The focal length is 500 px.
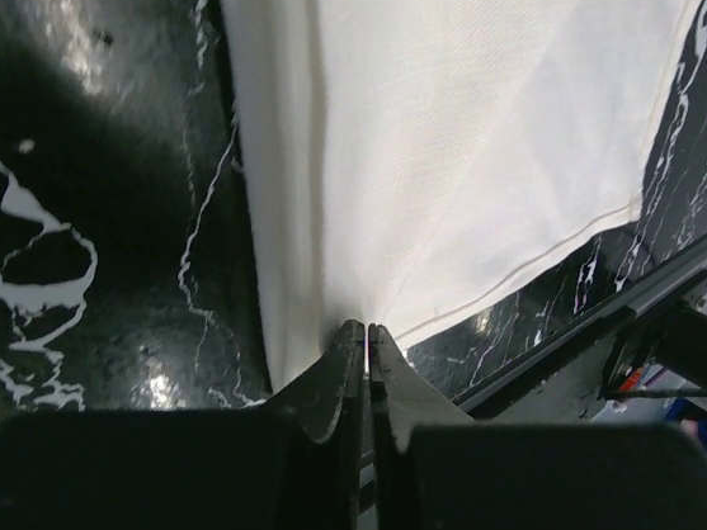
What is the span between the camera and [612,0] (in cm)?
18.9

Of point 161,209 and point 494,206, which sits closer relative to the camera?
point 161,209

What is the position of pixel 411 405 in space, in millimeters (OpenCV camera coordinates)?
(10, 24, 84)

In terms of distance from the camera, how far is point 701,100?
11.83 inches

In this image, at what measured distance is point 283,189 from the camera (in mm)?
128

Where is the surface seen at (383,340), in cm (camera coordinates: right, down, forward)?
(0.8, 1.9, 12.4)

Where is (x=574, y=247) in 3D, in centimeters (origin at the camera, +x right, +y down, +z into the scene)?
(11.8, -0.9, 26.0)

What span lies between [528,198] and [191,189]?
0.481 ft

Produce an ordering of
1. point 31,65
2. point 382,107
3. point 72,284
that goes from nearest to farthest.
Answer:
point 31,65 → point 72,284 → point 382,107

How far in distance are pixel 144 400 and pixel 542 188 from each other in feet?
0.580

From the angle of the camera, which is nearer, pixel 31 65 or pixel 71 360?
pixel 31 65

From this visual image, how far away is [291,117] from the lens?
0.389ft

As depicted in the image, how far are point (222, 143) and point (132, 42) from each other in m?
0.029

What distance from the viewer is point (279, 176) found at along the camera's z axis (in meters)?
0.126

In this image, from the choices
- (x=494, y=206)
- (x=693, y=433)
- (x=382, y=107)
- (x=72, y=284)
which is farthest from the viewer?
(x=693, y=433)

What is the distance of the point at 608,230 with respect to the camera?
297 mm

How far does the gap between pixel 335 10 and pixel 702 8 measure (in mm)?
240

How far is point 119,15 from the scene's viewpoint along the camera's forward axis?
97mm

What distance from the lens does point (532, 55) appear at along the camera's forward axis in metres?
0.169

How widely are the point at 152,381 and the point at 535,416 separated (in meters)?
0.300

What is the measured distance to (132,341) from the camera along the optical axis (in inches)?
5.11

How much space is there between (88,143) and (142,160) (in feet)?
0.037

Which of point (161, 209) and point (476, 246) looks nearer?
point (161, 209)
